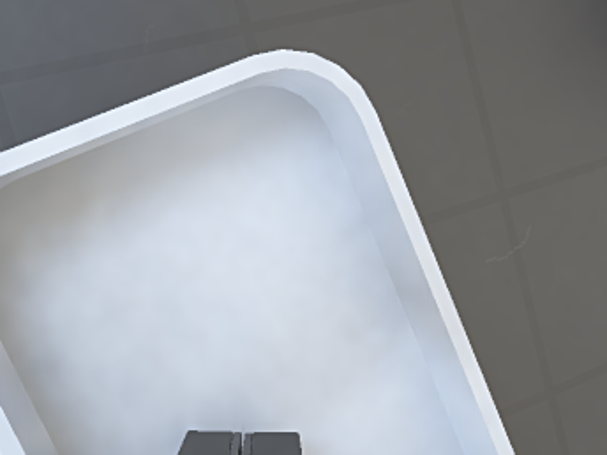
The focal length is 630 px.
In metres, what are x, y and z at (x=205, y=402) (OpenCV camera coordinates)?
(-0.021, 0.037, 0.138)

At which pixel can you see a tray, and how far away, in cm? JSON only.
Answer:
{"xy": [230, 328], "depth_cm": 13.9}

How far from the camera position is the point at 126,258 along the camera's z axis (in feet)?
0.43

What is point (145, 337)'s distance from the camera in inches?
5.26

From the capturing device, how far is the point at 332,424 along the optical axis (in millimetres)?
147

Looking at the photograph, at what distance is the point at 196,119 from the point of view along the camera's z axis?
0.441 feet

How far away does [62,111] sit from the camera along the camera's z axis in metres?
0.13

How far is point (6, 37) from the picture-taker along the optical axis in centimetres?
12.6

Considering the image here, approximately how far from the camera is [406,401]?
152 mm

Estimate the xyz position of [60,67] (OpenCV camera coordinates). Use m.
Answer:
(-0.050, -0.033, 0.129)

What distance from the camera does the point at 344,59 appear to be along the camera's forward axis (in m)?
0.15

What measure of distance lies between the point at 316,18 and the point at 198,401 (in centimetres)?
8.9
